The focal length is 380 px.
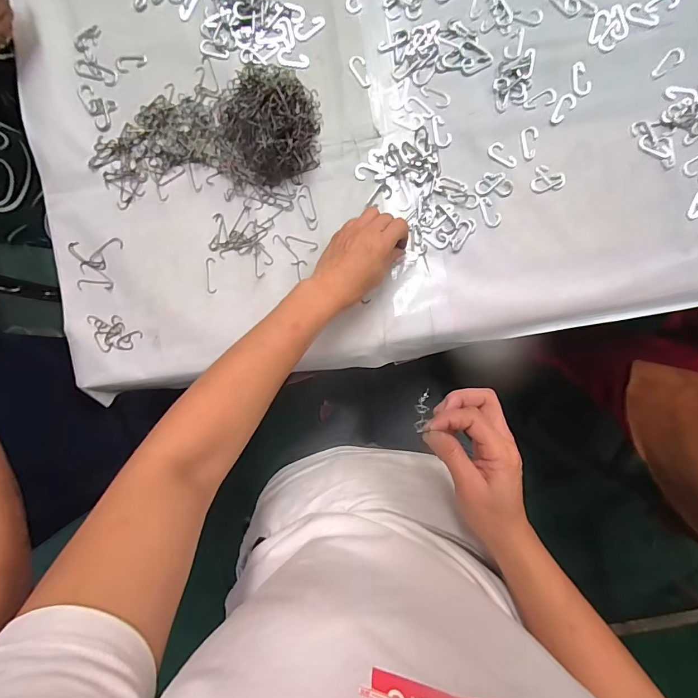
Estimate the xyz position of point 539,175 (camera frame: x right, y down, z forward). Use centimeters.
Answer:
(22.3, -20.3, 44.6)

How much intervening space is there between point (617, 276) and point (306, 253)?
0.37 metres

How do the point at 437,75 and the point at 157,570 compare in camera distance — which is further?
the point at 437,75

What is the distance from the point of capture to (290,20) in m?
0.46

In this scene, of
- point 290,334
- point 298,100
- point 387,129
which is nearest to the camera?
point 290,334

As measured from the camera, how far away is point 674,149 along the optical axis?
43.3 cm

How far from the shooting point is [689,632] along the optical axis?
1.40m

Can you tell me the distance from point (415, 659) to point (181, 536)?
148 mm

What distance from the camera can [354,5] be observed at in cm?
45.0

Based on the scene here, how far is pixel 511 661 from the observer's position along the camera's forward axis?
198 mm

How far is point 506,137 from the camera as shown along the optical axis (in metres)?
0.44

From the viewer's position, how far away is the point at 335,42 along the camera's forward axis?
45.4cm

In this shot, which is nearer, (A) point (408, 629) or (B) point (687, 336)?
(A) point (408, 629)

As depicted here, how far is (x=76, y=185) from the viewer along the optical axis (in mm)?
472

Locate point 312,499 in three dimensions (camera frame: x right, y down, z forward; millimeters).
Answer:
(-39, 157, 396)

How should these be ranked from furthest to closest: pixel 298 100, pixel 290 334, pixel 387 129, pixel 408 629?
1. pixel 387 129
2. pixel 298 100
3. pixel 290 334
4. pixel 408 629

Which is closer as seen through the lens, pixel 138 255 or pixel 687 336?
pixel 138 255

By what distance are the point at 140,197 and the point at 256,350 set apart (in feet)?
0.97

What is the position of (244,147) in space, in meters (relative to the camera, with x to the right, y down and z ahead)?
(-0.118, -0.227, 0.430)

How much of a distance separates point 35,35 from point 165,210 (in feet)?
0.88

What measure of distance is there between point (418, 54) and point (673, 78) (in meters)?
0.29

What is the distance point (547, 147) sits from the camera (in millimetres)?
444

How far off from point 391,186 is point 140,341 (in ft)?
1.19
